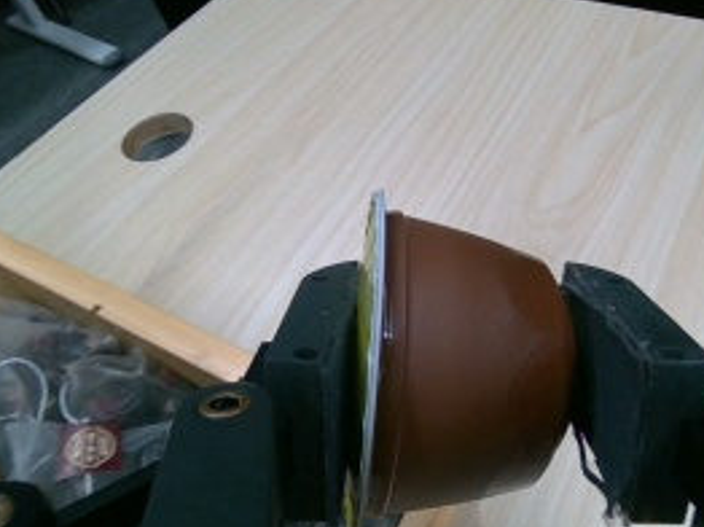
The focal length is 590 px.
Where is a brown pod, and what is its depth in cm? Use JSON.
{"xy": [466, 364], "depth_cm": 8.3}
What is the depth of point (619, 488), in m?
0.079
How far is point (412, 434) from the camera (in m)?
0.081
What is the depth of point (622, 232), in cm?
30.7
